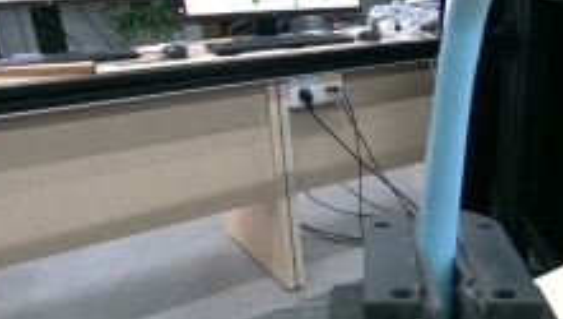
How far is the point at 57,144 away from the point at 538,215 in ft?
3.913

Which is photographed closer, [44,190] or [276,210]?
[44,190]

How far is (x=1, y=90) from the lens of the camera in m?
0.884

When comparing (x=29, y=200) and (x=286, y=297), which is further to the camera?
(x=286, y=297)

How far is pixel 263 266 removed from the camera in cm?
193.3

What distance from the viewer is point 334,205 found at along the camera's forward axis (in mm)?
2197

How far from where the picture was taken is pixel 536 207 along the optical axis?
1.385 meters

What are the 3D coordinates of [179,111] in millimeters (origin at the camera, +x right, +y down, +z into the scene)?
(-241, -115, 1461)

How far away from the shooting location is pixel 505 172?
137.0 cm

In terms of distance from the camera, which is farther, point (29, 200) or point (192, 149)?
point (192, 149)

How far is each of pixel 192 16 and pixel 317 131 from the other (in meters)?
0.504

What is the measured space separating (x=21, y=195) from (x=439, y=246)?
1402mm

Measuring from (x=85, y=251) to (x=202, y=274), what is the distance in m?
0.534

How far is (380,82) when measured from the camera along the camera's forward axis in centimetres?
170.1

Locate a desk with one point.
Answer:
(98,65)

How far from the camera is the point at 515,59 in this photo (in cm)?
128.9

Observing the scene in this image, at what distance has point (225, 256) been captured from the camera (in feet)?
6.687

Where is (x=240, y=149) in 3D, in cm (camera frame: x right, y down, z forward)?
(-10.1, -2.3, 155.9)
